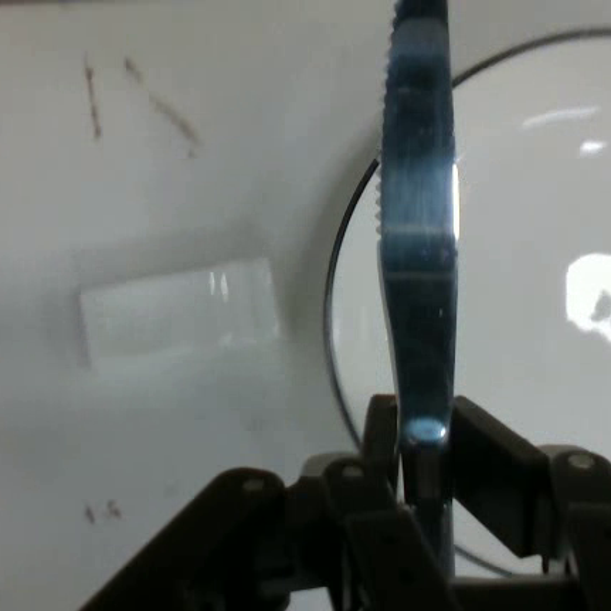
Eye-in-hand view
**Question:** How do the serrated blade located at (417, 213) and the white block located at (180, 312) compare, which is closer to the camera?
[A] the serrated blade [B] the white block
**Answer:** [A]

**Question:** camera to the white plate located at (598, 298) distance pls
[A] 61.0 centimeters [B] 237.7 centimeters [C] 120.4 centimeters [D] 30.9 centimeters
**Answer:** [D]

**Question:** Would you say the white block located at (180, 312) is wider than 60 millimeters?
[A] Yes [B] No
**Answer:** [B]

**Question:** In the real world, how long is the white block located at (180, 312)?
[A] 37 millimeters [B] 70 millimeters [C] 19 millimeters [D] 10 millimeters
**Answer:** [B]

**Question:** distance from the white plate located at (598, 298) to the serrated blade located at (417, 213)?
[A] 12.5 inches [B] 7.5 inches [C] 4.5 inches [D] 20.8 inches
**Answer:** [B]

